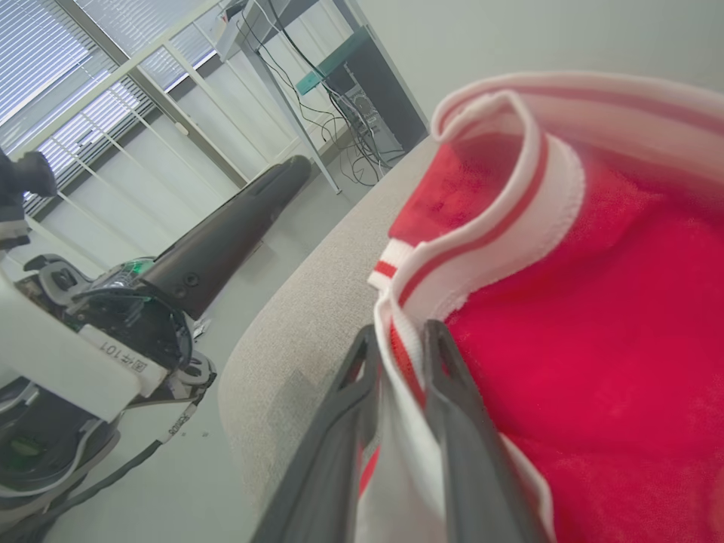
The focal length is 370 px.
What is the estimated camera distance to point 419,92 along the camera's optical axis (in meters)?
0.92

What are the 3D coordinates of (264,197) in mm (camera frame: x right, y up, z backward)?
(-39, 29, -156)

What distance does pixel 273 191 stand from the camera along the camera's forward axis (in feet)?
0.52

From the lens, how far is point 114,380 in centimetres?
12.9

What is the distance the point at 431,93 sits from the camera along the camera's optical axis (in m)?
0.89

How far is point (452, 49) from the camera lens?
780 millimetres

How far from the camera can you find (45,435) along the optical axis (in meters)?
0.14

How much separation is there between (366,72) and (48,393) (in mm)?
1424

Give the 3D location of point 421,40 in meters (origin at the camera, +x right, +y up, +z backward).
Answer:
(0.127, 0.493, -0.821)

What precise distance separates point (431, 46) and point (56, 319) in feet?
2.89

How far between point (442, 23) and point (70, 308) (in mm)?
835

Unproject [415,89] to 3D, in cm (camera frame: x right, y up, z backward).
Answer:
(13.1, 43.8, -92.4)

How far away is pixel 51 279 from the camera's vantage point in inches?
5.67

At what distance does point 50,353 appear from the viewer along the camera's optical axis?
0.407 feet

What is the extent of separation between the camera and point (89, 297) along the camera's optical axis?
144mm
